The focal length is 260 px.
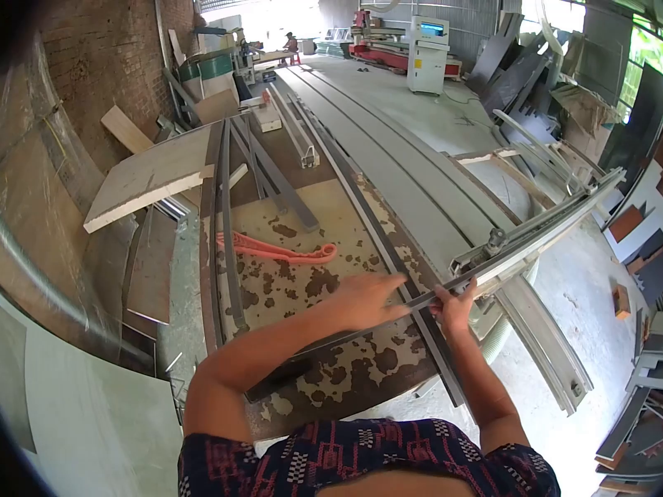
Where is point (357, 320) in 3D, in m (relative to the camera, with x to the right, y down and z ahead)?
(0.035, 0.099, 0.339)

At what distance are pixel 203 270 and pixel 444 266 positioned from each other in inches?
26.18

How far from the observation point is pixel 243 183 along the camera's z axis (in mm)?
892

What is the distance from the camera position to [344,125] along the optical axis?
1.182 m

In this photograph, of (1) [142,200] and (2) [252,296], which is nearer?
(2) [252,296]

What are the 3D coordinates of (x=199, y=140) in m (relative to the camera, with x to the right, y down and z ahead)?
(-0.806, -0.630, 1.279)

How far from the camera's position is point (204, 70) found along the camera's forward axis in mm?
2735

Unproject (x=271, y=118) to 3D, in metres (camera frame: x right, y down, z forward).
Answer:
(-0.338, -0.701, 1.237)

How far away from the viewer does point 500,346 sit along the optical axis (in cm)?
122.2

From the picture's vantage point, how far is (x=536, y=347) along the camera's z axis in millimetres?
532

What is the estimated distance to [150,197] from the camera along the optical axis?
0.992 meters

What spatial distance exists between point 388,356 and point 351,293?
0.241 m

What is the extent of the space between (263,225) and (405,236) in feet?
1.396

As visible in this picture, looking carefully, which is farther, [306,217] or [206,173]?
[206,173]

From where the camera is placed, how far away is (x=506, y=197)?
7.190ft

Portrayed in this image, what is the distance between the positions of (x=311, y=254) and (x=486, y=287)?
1.568 feet

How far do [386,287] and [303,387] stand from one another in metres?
0.287

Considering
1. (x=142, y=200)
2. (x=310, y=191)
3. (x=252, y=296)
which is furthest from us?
(x=142, y=200)

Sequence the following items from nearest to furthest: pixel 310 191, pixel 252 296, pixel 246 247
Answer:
pixel 252 296 → pixel 246 247 → pixel 310 191

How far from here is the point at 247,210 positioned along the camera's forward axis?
0.813m

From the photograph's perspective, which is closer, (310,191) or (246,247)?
(246,247)

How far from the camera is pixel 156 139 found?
7.216ft

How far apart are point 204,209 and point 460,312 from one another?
85.4 centimetres
